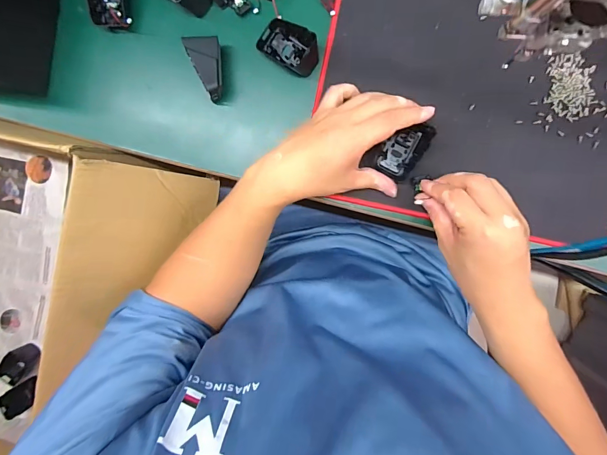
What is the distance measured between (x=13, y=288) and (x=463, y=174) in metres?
0.72

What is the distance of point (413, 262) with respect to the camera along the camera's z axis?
49.9cm

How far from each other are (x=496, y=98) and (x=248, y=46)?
0.29 metres

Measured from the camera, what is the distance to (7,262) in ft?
1.99

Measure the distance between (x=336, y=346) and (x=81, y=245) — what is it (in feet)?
0.96

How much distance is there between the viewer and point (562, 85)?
0.37 metres

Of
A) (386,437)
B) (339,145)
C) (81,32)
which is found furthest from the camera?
(81,32)

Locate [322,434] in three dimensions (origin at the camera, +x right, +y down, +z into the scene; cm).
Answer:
(1.2, 13.8, 25.4)

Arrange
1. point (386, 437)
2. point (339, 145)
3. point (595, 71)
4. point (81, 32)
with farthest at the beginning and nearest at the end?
point (81, 32), point (595, 71), point (339, 145), point (386, 437)

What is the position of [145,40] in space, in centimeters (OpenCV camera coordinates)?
(-19.5, -23.2, 41.4)

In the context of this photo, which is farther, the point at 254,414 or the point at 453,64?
the point at 453,64

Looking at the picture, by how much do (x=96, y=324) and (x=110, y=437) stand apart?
221mm

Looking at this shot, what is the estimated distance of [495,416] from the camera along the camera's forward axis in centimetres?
31.8

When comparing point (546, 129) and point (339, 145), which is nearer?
point (339, 145)

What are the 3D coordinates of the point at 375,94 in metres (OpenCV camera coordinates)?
(0.075, -0.140, 0.357)

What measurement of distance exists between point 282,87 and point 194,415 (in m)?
0.33

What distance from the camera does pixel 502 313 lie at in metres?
0.34

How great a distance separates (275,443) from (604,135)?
1.422 ft

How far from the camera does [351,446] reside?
0.822 ft

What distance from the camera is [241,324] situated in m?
0.38

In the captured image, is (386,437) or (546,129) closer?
(386,437)

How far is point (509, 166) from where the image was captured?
38.6 cm

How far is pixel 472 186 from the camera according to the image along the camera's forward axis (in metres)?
0.34
